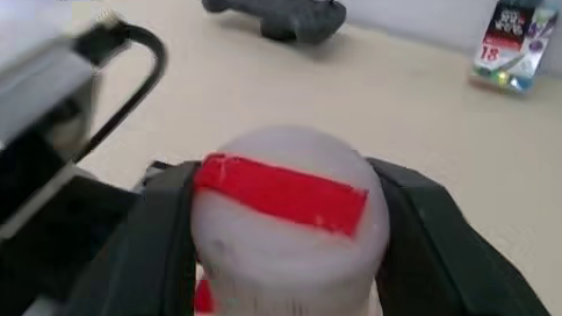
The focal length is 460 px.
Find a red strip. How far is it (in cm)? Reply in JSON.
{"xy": [307, 200], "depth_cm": 7.9}
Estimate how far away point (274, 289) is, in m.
0.075
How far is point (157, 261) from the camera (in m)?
0.065
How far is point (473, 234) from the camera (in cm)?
7.0
